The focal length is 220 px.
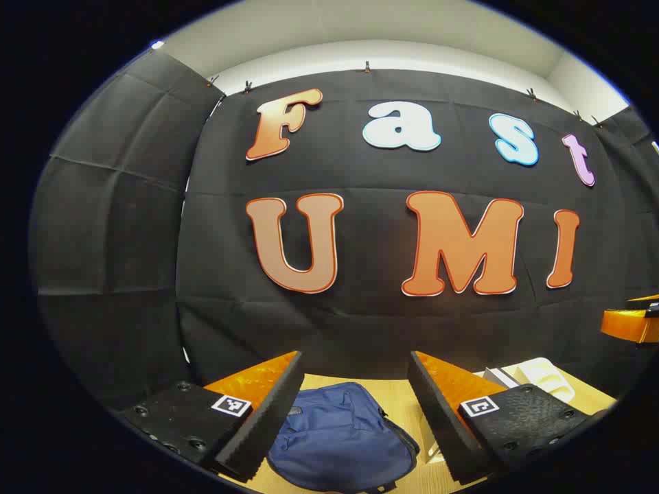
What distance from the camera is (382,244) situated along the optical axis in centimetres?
60.0

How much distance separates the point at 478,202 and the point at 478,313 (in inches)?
15.54

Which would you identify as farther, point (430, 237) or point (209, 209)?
point (209, 209)

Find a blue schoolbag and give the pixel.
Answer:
[342, 442]

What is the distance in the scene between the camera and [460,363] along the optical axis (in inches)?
23.00

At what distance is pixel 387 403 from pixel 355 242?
0.593 meters

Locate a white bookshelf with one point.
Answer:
[544, 376]

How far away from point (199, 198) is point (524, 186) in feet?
3.825

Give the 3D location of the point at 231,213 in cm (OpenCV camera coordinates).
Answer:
(-34.2, -13.3, 70.3)

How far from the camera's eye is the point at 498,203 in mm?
499

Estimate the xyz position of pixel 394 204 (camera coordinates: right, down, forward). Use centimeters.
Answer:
(17.9, -13.5, 58.2)

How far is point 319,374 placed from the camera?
2.249 ft

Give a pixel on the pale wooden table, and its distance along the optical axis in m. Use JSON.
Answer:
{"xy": [397, 394], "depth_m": 0.547}

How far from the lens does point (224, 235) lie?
2.303 ft

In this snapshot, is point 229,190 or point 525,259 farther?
point 229,190

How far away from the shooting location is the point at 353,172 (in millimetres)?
612

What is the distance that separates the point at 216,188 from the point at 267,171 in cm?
21.5

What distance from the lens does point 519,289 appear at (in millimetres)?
501

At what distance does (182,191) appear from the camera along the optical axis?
0.724m
